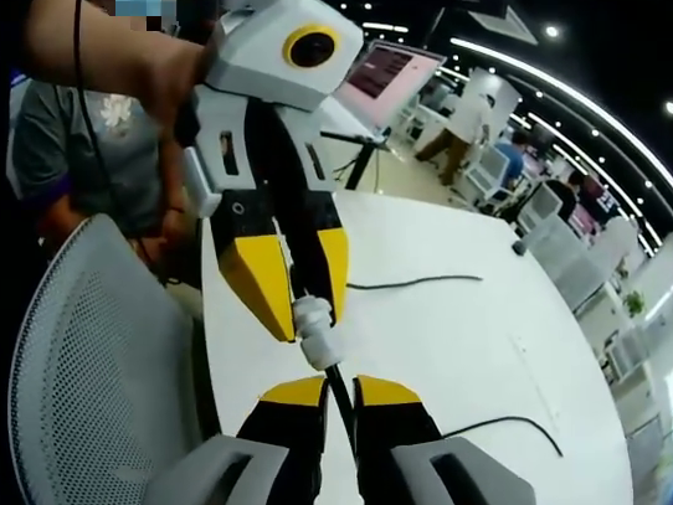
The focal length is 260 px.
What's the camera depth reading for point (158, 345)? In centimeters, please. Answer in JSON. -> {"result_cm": 22.2}
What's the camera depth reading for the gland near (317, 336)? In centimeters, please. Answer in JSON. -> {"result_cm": 11.5}
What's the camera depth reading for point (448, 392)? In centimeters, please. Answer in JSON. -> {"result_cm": 33.2}
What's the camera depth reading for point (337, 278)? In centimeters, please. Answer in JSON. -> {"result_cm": 13.5}
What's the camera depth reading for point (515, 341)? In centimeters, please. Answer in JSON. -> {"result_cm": 47.6}
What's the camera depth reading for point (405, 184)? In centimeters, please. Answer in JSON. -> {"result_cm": 284.5}
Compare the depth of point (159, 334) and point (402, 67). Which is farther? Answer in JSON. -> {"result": "point (402, 67)"}
